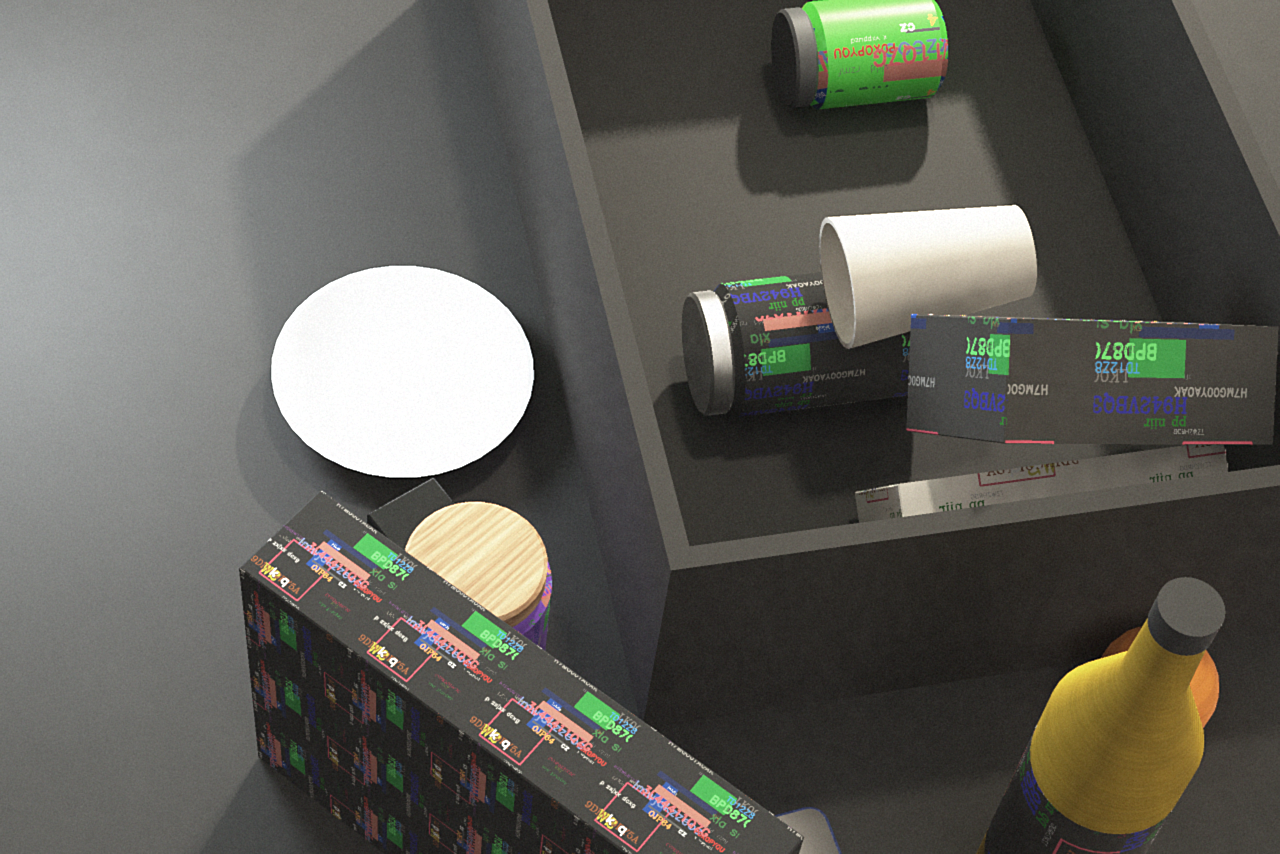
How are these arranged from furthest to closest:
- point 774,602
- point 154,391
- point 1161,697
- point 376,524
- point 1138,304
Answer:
point 1138,304
point 154,391
point 376,524
point 774,602
point 1161,697

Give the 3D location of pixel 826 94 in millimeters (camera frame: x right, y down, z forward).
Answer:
(121, -216, 1556)

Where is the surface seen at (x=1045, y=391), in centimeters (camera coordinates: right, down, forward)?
(21.2, -1.9, 124.8)

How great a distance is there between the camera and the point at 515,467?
4.648ft

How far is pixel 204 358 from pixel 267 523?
12.5 cm

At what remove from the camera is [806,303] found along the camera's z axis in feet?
4.591

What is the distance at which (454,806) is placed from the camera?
1.160 m

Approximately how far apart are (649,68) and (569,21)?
0.220 feet

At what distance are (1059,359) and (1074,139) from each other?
39.1 centimetres

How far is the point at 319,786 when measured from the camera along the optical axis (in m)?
1.264

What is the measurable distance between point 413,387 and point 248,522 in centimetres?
13.3

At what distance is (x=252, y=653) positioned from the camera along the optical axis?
3.926 ft

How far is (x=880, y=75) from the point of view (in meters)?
1.555

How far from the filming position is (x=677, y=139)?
1.571 metres

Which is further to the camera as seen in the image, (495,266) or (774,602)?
(495,266)

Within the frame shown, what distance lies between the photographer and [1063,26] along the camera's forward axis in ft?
5.310

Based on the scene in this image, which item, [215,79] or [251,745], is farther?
[215,79]
